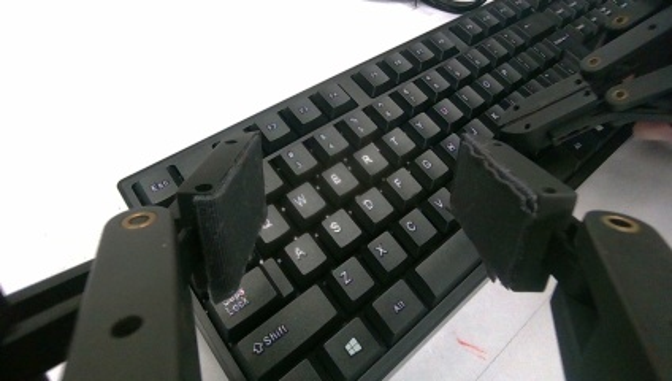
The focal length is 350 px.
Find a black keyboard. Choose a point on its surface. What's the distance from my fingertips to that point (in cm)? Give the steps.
Where the fingertips would meet: at (351, 175), depth ~ 10.8 cm
Black keyboard: at (366, 270), depth ~ 14.1 cm
Forward = object depth - fingertip depth = 14.1 - 10.8 = 3.3 cm
Right of the fingertips ~ 0.8 cm
Down from the fingertips ~ 3.7 cm
Straight-line distance = sqrt(forward**2 + right**2 + down**2) = sqrt(3.3**2 + 0.8**2 + 3.7**2) = 5.0 cm
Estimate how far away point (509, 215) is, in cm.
8.1
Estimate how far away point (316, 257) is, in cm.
13.9
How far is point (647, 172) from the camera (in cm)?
21.3
